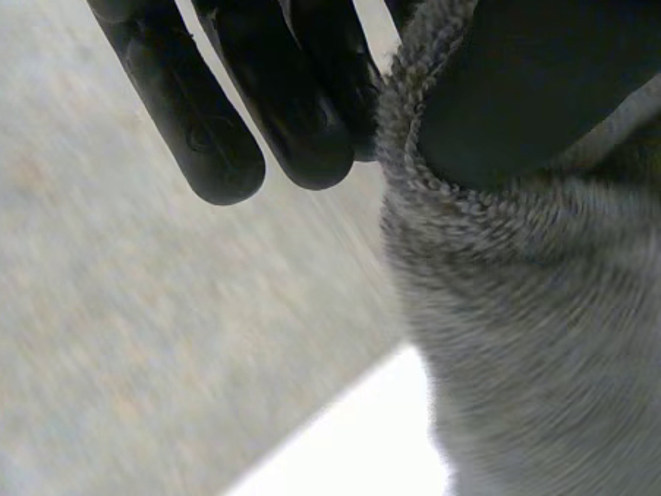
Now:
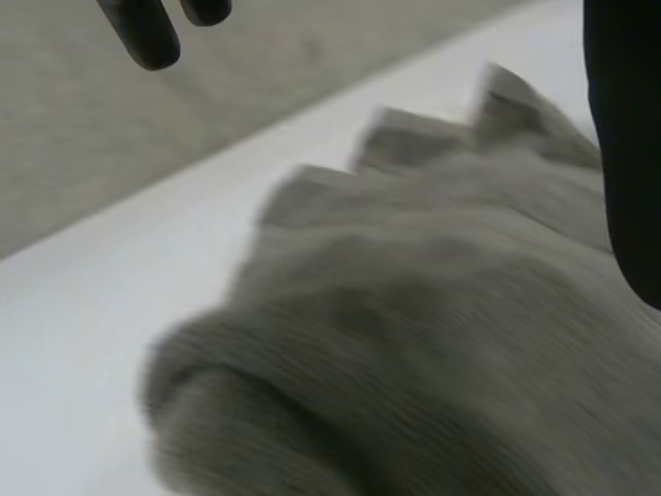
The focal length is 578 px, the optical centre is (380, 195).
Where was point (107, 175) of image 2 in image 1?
[340, 361]
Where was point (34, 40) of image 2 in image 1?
[264, 249]
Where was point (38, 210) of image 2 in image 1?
[285, 409]
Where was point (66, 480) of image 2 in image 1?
out of view
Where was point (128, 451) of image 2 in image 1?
out of view
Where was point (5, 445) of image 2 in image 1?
out of view
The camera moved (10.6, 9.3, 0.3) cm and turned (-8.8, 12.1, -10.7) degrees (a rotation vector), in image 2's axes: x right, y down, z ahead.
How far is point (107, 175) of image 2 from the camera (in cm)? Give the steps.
Match in image 1: (340, 361)
Lens distortion: small
Without the rotation = (340, 361) rotated by (8.8, -12.1, 10.7) degrees = (195, 252)
Shift in x = 195 - 107 = 88 px
Pixels from centre = 195 - 380 = -185 px
Depth = (focal length × move right - pixels from centre × move ahead) / shift = (578 × 10.6 - (-185) × 0.3) / 88 = (6126.8 - (-55.5)) / 88 = 6182.3 / 88 = 70.3 cm
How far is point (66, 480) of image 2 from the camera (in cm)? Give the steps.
Match in image 1: out of view, so can't triangulate
Depth by eye ≈ 29.3 cm
